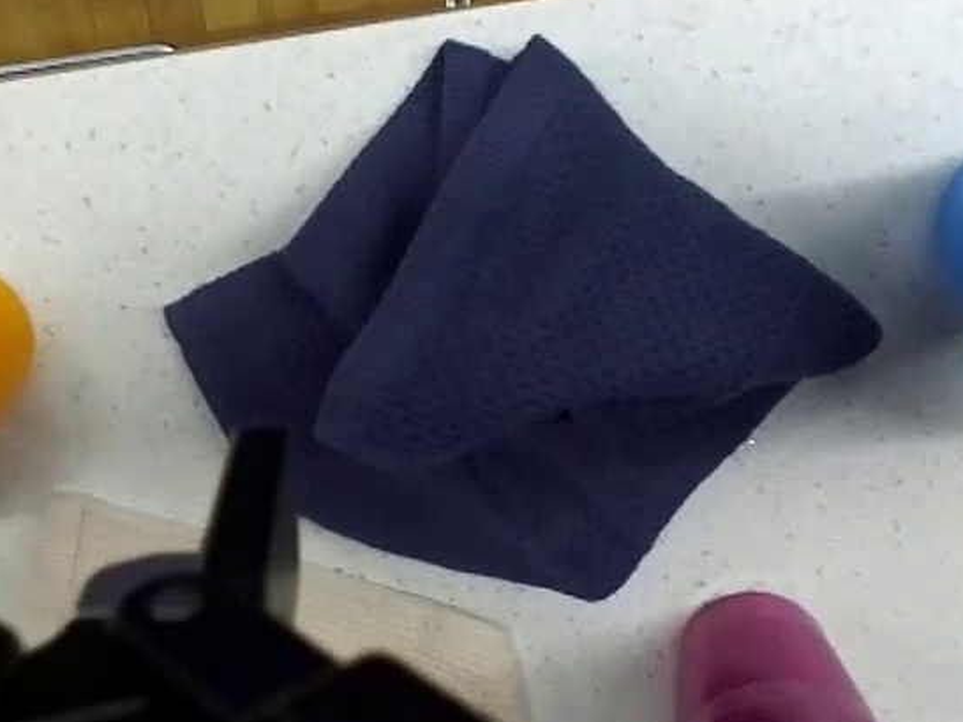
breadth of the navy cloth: 7.2 inches.
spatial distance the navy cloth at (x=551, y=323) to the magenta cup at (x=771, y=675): 5.7 inches.
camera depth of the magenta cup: 17.4 inches.
